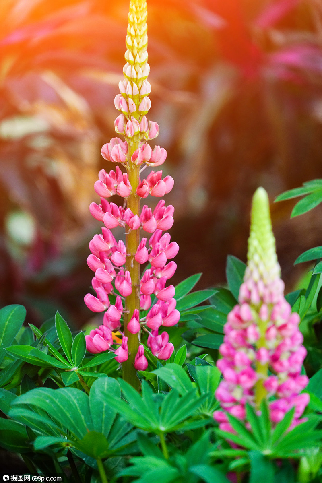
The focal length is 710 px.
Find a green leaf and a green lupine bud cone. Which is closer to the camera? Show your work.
Green leaf: at (60, 407), depth ≈ 62.7 cm
Green lupine bud cone: at (261, 241), depth ≈ 54.6 cm
Comparison: 54.6 < 62.7
Answer: green lupine bud cone
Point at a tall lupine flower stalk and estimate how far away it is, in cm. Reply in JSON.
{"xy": [262, 335], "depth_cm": 55.6}
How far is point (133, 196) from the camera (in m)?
0.71
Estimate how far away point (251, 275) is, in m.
0.56
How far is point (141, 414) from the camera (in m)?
0.60
